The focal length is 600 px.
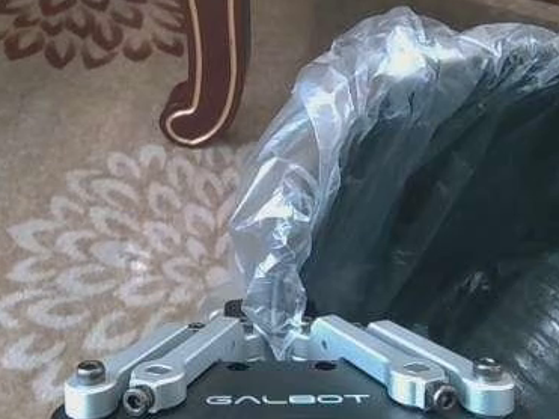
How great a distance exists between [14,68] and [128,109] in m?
0.174

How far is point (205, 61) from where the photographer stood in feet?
2.203

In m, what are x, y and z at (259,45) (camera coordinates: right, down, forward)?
(-0.032, -0.266, 0.956)

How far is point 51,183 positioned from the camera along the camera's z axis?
0.677 metres

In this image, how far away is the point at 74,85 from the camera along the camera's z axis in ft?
2.612

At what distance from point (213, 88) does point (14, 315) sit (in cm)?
33.2

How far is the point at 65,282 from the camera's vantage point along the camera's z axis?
0.599 metres

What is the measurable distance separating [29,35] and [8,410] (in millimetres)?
566

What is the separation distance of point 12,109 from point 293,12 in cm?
53.0

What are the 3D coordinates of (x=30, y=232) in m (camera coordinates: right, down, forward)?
(-0.269, 0.026, 0.628)

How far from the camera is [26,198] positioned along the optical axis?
2.154 feet

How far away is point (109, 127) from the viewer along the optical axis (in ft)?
2.488

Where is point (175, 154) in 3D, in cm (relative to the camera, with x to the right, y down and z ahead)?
(-13.3, -7.0, 75.4)

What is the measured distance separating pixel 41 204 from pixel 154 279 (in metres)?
0.160

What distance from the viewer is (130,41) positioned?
2.914ft

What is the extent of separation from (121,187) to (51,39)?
31.3cm

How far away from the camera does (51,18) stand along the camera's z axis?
885 millimetres

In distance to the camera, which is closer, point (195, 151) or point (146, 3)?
point (195, 151)

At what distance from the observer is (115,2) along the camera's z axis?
951mm
